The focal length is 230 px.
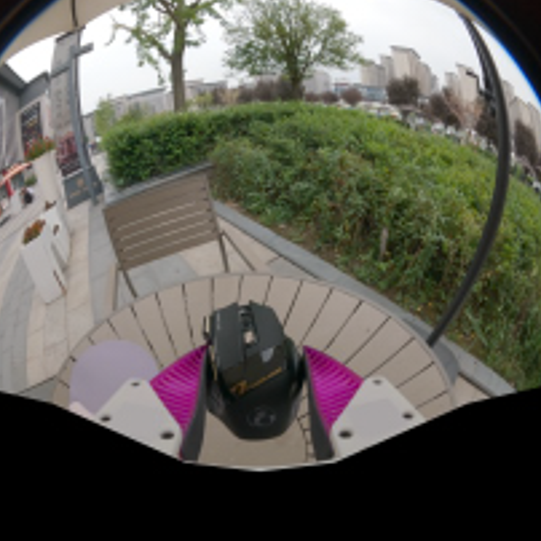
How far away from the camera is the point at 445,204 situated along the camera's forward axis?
1088mm

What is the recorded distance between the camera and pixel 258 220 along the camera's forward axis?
7.651ft

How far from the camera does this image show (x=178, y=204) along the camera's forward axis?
0.917 metres

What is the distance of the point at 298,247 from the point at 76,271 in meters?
2.288

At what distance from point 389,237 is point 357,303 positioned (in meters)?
1.241

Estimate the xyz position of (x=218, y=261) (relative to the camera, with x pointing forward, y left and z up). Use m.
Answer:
(1.875, 0.423, 0.075)

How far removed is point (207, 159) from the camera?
319.6 centimetres

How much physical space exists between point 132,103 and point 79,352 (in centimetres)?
527.8

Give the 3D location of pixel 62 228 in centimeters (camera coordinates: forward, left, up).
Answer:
(214.7, 277.4, 51.5)

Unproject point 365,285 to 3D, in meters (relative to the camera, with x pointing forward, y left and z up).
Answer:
(1.624, -0.698, -0.113)

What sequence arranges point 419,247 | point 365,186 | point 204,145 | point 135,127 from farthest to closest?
point 204,145, point 135,127, point 365,186, point 419,247

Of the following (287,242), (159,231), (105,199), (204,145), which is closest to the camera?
(159,231)

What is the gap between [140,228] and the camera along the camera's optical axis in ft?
2.847

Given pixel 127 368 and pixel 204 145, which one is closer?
pixel 127 368

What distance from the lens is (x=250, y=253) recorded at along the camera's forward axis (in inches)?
33.38

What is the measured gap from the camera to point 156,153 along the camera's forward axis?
266.1cm

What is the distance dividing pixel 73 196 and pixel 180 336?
16.702ft

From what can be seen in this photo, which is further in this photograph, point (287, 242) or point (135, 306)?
point (287, 242)

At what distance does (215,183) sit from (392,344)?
2967 mm

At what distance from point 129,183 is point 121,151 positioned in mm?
499

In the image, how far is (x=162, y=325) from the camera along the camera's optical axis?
0.454 m

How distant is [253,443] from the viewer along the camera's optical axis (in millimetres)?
277
